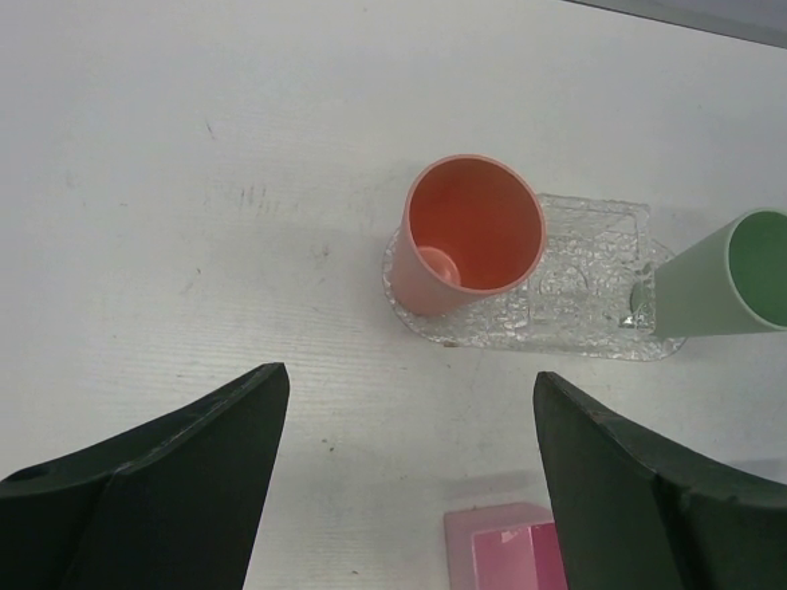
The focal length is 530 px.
the green cup at (755, 276) L/R of the gripper = right
the orange cup at (472, 232) depth along approach from the jaw tips = 22 centimetres
the green cup at (755, 276) forward offset from the fingertips along the gripper's axis = 21 centimetres
the orange cup at (472, 232) horizontal side vs hand = right
